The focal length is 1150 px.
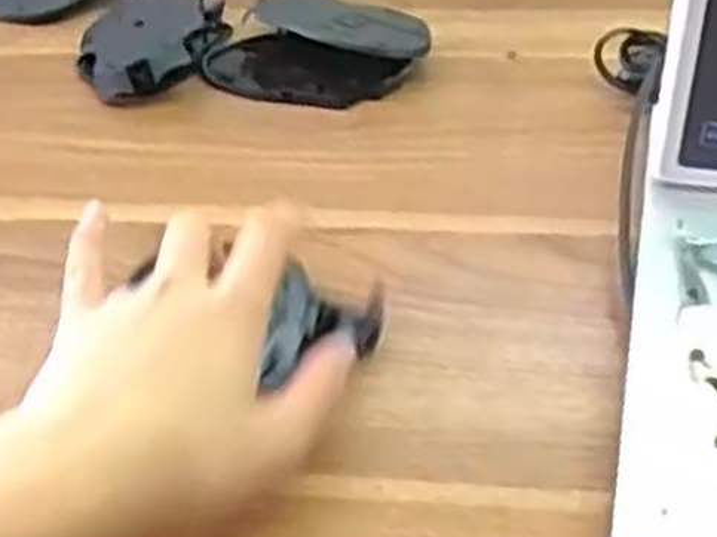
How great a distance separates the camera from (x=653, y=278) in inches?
18.47

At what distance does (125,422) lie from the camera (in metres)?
0.363

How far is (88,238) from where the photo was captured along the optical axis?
0.460 m

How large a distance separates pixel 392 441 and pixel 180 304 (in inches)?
4.01

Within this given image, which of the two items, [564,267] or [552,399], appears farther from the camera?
[564,267]

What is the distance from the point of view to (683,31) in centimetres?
48.4

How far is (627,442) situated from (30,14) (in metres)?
0.506

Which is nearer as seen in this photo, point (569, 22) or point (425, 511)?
point (425, 511)

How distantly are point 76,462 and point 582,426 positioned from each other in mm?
197

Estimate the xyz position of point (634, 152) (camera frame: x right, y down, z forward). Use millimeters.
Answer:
(124, -53, 534)

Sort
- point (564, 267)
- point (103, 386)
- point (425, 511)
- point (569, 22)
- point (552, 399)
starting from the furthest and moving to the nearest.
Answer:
1. point (569, 22)
2. point (564, 267)
3. point (552, 399)
4. point (425, 511)
5. point (103, 386)

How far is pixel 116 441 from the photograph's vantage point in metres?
0.359

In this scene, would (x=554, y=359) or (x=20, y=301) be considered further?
(x=20, y=301)

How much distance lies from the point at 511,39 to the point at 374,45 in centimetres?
9.9

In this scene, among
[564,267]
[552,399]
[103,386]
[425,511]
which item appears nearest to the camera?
[103,386]

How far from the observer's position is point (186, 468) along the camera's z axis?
0.372 metres

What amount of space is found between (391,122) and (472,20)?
0.136 m

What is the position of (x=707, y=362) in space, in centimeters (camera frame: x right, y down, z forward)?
(12.5, 3.4, 42.4)

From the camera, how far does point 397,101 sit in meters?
0.634

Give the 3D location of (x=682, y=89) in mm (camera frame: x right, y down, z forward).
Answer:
(135, -75, 496)

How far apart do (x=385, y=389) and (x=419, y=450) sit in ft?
0.101

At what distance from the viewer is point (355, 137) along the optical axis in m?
0.605

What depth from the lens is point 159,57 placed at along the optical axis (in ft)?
2.082
